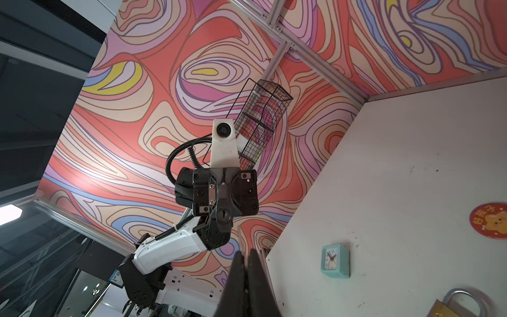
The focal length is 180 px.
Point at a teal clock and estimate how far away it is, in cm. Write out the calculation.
Position in the image: (333, 261)
Edges: (321, 261), (348, 261)
Span in the image = 348 - 321 = 27 px
Real span ≈ 6.3 cm
Depth = focal length × real span / span in the image = 180 × 6.3 / 27 = 42.0 cm
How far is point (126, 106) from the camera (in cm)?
69.1
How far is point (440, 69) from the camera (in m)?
0.437
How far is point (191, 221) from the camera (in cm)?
39.4
